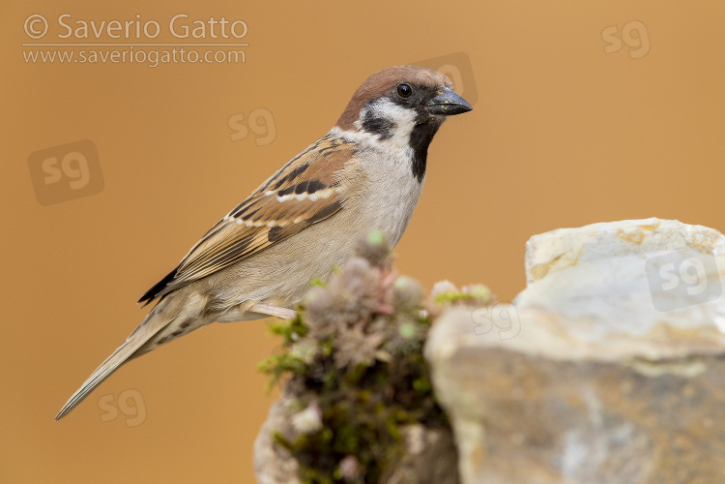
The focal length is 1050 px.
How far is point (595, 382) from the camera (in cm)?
18.4
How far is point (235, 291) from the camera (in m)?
0.272
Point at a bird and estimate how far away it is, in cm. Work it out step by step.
Position in the image: (302, 216)
Opposite edges: (58, 419), (452, 88)
Size in the image = √((452 − 58)² + (419 − 88)²) = 515 px
Real size ≈ 13.3 cm
Depth = focal length × real size / size in the image = 1050 × 13.3 / 515 = 27.1 cm
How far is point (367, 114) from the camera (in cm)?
27.3
